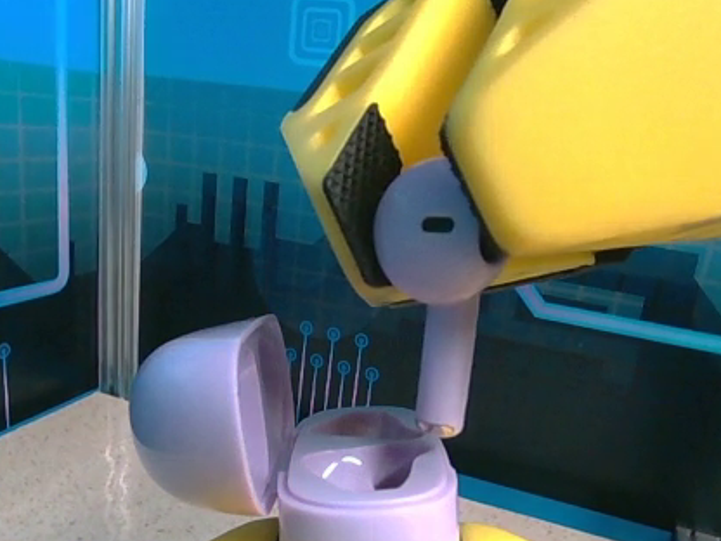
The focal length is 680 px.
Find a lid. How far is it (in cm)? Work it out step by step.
Location: (214, 423)
Endpoints: (202, 332), (223, 509)
Size in the image = sqrt((223 - 202)**2 + (509 - 332)**2) = 178 px
Real size ~ 2.1 cm
Depth = focal length * real size / size in the image = 680 * 2.1 / 178 = 8.0 cm
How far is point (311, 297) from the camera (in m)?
0.825
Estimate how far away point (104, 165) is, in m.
0.851
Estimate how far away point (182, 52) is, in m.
0.809
